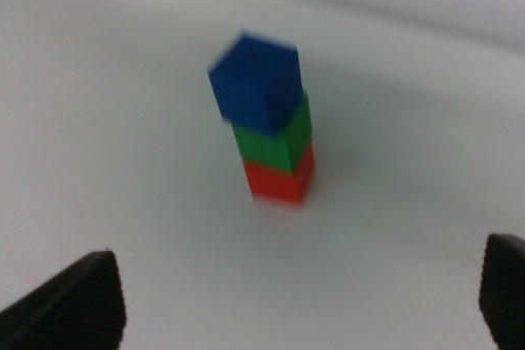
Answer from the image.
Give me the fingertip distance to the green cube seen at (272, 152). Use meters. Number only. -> 0.275
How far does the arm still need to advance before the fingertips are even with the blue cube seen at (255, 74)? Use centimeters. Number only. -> 24.0
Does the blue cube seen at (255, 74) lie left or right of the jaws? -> left
